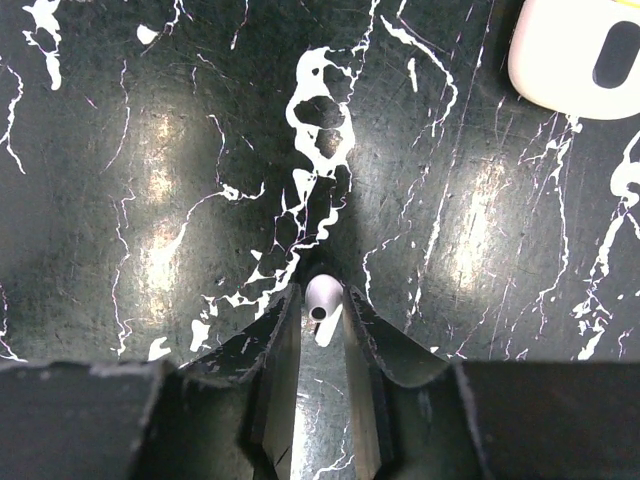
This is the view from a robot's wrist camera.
The point at (x=416, y=48) is it farther from camera than the point at (x=385, y=309)?
=> no
Could you work out the distance between the point at (x=555, y=231) and the point at (x=385, y=309)? Report lengths in centimetres. Digits only.
=> 7.7
The point at (x=339, y=453) or the point at (x=611, y=159), which one's closer?
=> point at (x=611, y=159)
How far back from the point at (x=612, y=39) is the point at (x=521, y=256) along the optical axis? Report lengths in centimetres. Digits only.
=> 4.5
How far away from the viewer does the point at (x=555, y=231) sit? Report lengths in centimetres. Digits only.
=> 16.0
